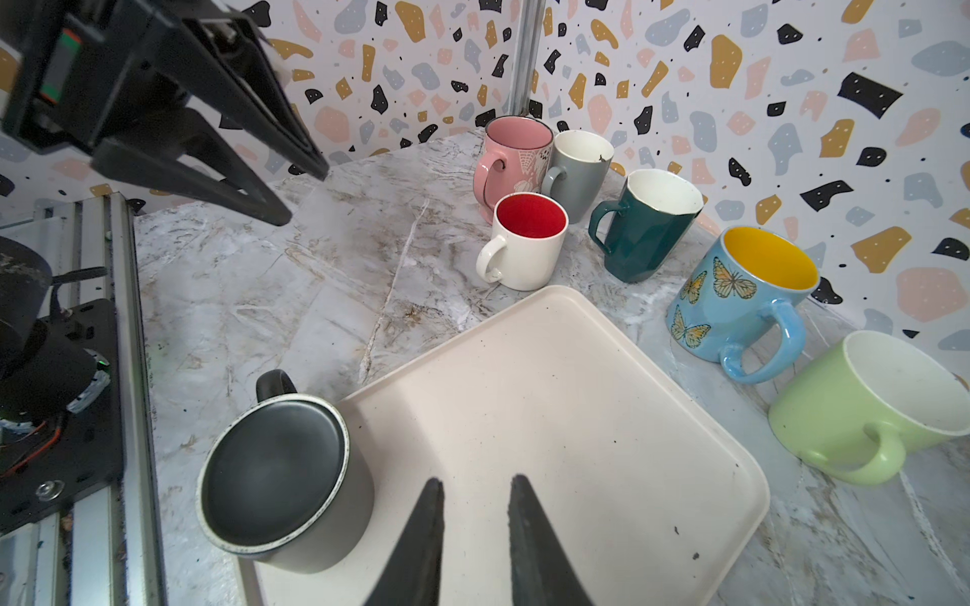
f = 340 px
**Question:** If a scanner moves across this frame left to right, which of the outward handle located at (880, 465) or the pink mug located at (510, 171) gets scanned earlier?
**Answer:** the pink mug

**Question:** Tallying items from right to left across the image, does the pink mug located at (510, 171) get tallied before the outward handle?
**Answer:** no

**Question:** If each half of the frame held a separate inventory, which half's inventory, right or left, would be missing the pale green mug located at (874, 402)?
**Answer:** left

